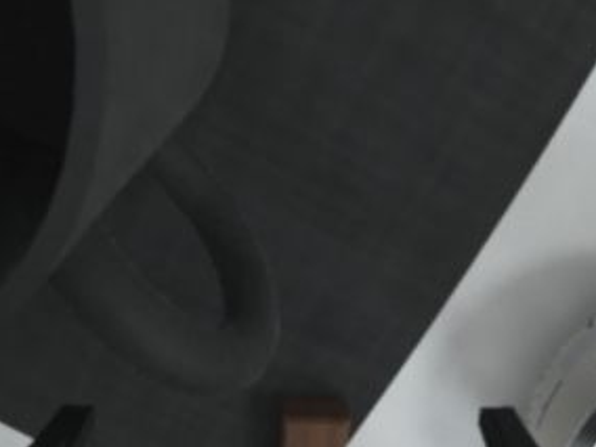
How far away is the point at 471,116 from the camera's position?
0.15m

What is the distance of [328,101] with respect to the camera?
146 millimetres

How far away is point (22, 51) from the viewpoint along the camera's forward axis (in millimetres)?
138

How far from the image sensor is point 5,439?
18.3 centimetres

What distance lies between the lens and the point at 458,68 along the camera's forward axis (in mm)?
142

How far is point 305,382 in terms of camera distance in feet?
0.56

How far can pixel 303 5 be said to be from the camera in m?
0.14

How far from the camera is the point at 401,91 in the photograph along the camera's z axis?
0.14 m
